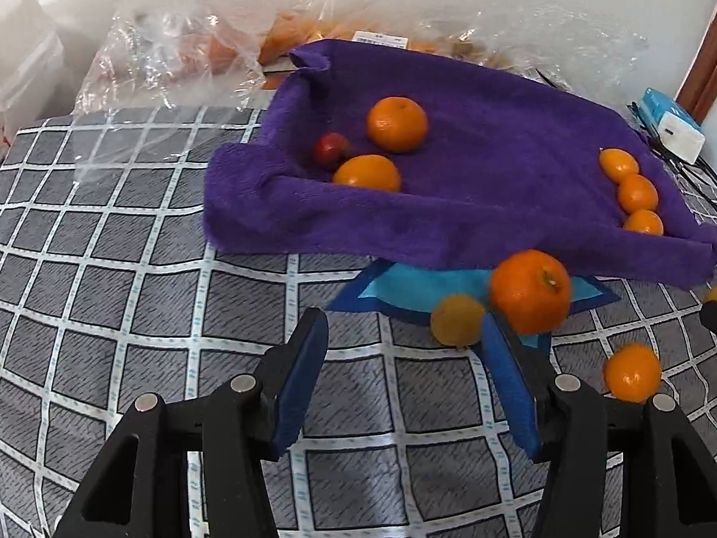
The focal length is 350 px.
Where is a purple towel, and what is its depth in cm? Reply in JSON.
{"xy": [505, 175], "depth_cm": 24.0}
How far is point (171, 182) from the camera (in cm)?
17.7
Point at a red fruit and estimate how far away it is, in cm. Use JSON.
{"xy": [330, 147], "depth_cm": 19.5}
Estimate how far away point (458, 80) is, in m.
0.304
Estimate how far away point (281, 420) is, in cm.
6.5
